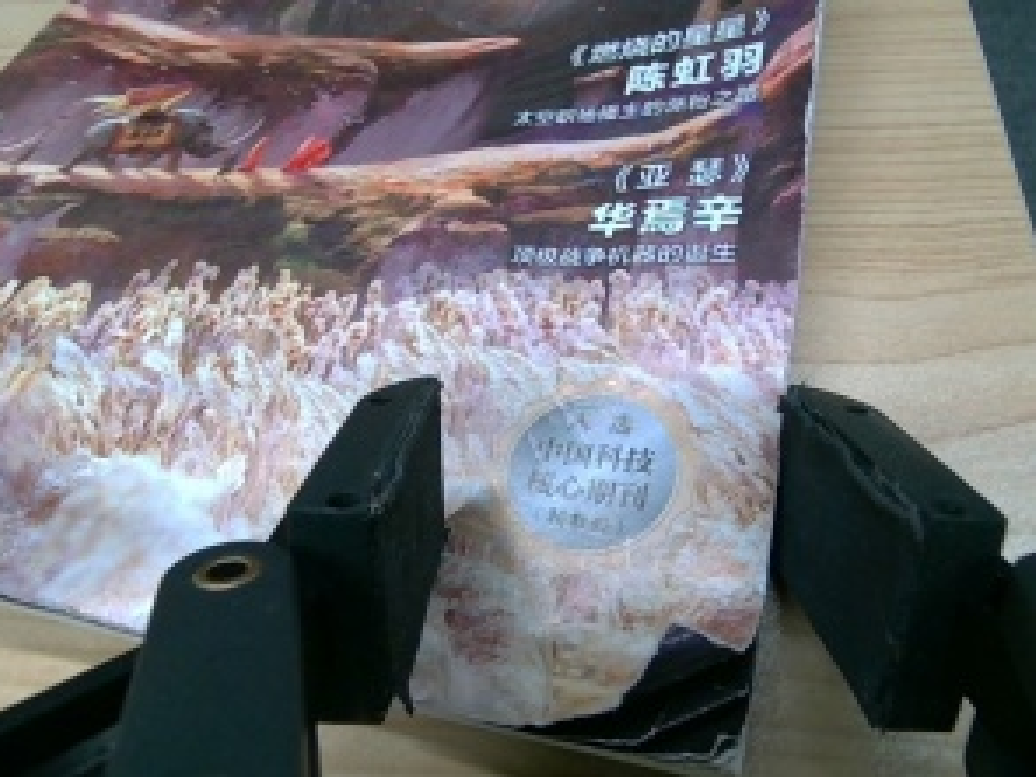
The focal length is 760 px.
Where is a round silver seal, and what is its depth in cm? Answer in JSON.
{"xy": [593, 463], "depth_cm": 9.6}
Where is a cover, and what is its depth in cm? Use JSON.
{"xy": [267, 204], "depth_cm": 14.6}
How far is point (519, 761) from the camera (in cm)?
9.1
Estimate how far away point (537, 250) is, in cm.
12.1
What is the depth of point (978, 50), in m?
0.16
